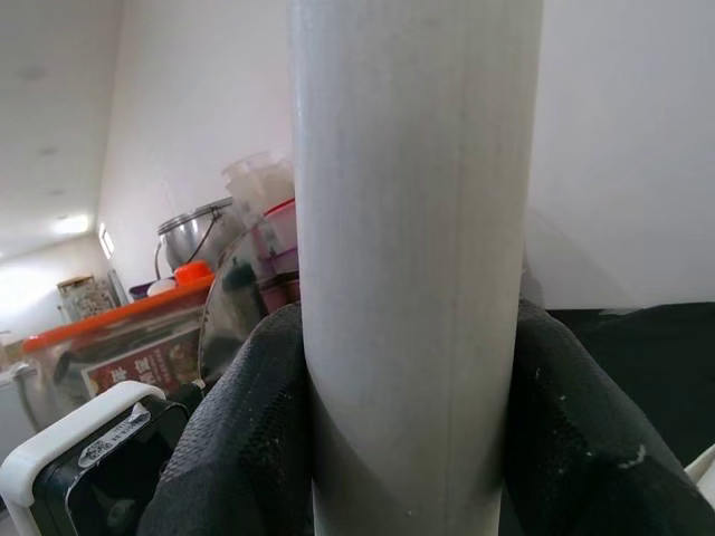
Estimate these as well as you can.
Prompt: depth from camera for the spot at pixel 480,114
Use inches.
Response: about 2.3 inches

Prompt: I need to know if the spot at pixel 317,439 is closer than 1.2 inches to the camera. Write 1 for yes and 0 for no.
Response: 0

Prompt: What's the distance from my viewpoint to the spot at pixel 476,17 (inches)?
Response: about 2.2 inches

